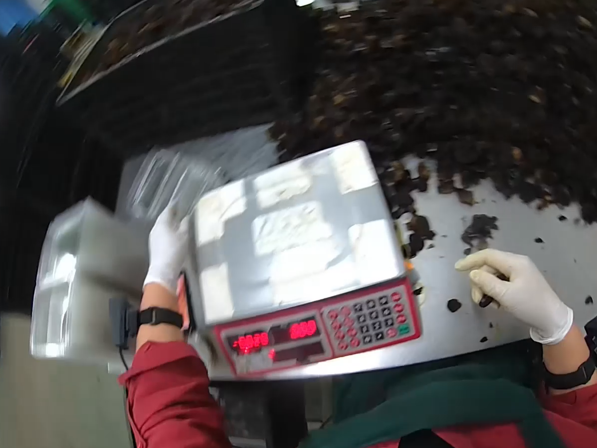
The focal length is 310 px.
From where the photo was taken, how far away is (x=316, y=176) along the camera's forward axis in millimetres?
452

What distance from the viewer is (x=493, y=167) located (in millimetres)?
467

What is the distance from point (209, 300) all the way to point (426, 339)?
33.8 cm

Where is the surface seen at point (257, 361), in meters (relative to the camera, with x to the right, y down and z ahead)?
(-0.066, 0.213, 0.440)

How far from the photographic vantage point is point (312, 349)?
42.1 cm

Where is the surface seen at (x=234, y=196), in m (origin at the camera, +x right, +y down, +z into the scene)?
(-0.103, -0.045, 0.486)

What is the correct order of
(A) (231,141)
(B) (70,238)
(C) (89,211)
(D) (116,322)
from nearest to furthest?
1. (D) (116,322)
2. (B) (70,238)
3. (C) (89,211)
4. (A) (231,141)

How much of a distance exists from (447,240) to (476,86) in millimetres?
291

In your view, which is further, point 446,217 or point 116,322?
point 446,217

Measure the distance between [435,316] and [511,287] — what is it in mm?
186

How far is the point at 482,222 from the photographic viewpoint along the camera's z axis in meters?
0.453

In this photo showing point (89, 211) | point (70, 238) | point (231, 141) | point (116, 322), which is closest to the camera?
point (116, 322)

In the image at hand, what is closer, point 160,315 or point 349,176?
point 160,315

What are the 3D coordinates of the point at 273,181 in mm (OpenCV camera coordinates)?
(-39, -66, 473)

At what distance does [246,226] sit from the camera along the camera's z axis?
456mm

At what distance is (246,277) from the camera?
1.393 feet

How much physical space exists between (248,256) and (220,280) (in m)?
0.056

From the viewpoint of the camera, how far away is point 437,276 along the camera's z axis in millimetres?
450

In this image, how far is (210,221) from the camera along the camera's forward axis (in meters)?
0.484

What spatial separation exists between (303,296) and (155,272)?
0.724 ft

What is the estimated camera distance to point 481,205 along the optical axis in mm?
469

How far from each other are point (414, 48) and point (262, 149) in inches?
14.66
